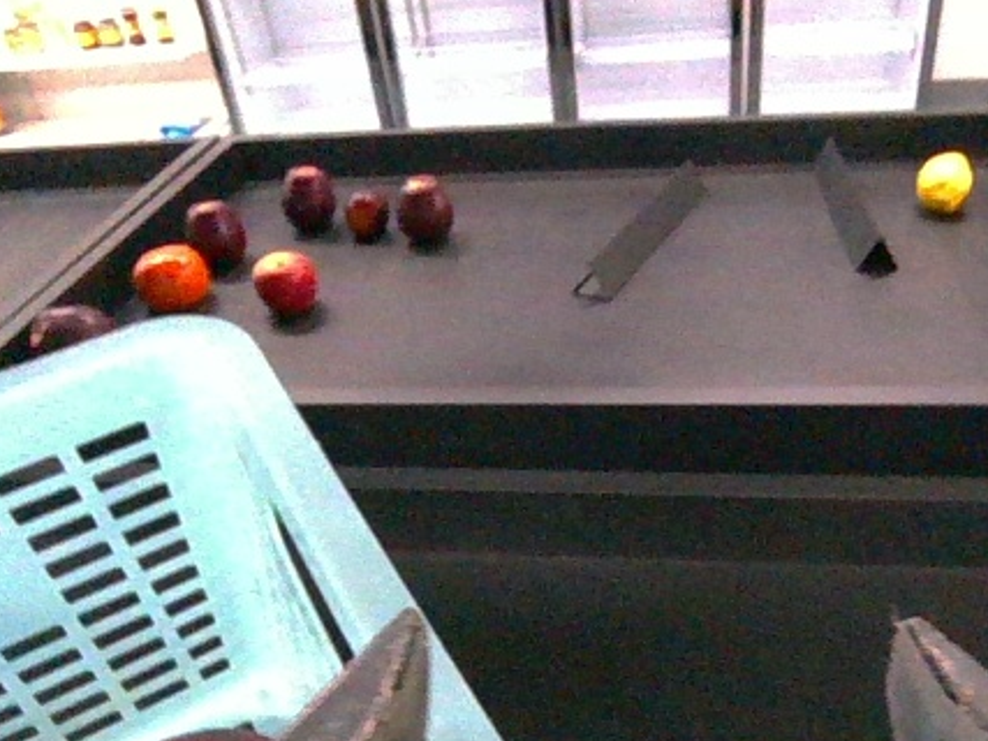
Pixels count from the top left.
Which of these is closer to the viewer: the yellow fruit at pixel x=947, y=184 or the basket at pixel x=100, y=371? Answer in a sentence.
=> The yellow fruit at pixel x=947, y=184 and the basket at pixel x=100, y=371 differ in depth, and the closer of them is the basket.
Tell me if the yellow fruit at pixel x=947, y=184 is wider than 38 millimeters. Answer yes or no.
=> Yes
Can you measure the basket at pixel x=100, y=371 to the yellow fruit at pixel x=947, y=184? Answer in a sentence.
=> The vector from the basket at pixel x=100, y=371 to the yellow fruit at pixel x=947, y=184 has a length of 42.2 inches.
